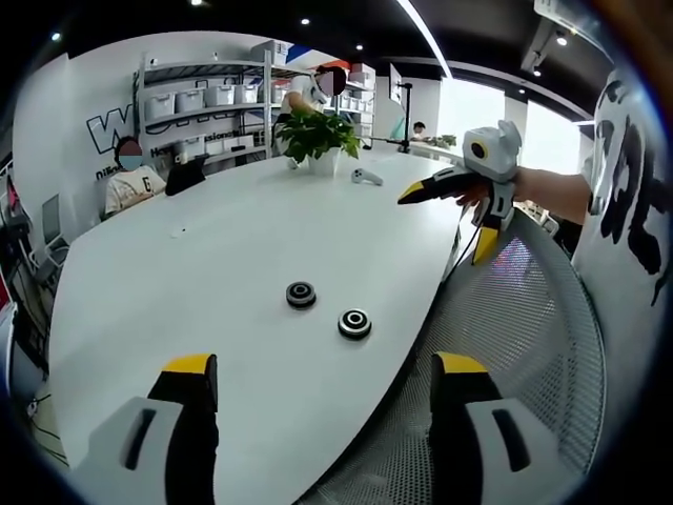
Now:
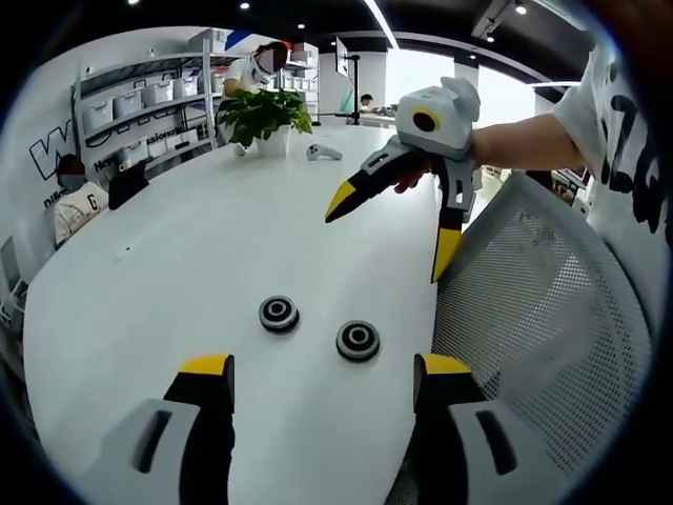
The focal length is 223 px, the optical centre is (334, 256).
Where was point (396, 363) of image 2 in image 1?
[382, 348]
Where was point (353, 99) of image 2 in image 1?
[404, 127]
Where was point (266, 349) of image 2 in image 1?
[284, 320]
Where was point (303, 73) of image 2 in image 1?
[360, 94]
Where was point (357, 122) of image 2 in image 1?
[406, 150]
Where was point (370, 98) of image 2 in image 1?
[423, 126]
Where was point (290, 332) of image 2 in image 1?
[307, 309]
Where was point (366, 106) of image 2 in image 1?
[418, 134]
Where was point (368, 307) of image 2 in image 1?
[372, 304]
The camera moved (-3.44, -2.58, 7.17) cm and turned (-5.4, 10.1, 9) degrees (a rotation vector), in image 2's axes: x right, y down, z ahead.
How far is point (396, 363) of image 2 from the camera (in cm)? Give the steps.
Same point in image 1: (382, 348)
Lens distortion: too large to triangulate
Depth by eye ≈ 20.0 cm
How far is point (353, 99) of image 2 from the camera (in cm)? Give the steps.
Same point in image 1: (404, 127)
Lens distortion: too large to triangulate
Depth by eye ≈ 173.1 cm
